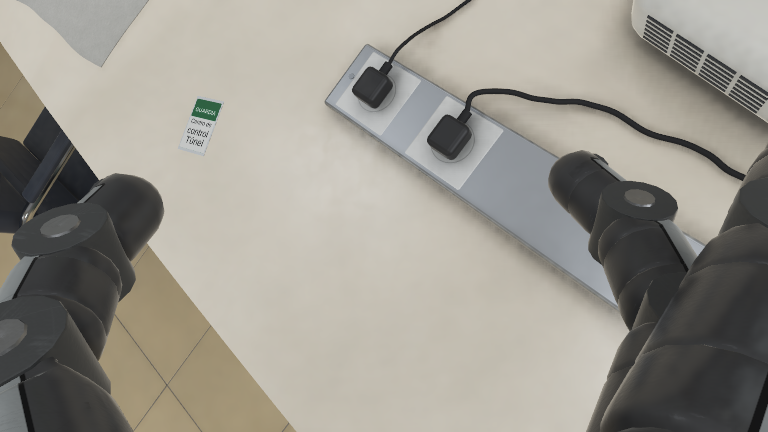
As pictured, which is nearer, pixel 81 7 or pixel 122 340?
pixel 81 7

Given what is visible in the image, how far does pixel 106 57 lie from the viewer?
0.837 meters

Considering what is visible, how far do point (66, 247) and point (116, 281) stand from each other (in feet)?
0.040

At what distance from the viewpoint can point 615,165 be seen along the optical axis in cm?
49.7

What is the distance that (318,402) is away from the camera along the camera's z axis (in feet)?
1.849

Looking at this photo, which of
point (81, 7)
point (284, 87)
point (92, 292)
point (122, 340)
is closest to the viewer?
point (92, 292)

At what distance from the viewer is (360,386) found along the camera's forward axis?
21.61 inches

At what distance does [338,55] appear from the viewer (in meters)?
0.656

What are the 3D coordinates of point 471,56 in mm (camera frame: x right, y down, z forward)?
(104, -190, 583)

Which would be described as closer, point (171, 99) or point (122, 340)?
point (171, 99)

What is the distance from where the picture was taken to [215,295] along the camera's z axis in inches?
25.56

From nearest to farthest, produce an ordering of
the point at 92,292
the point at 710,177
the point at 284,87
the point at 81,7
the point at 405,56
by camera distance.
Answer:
the point at 92,292 → the point at 710,177 → the point at 405,56 → the point at 284,87 → the point at 81,7

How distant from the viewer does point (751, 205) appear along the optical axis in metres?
0.068

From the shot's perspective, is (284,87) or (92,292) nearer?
(92,292)

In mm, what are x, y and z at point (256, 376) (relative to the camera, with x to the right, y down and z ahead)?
(-157, 197, 601)

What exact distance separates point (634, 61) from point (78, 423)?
571 millimetres

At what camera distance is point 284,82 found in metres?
0.681

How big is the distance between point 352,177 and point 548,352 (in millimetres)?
300

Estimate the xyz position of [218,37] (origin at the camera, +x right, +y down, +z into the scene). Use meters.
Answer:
(-0.253, -0.273, 0.748)

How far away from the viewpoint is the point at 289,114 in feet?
2.186

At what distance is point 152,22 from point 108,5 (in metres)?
0.126

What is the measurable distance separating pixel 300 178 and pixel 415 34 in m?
0.230

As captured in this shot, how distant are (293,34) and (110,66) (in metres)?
0.363
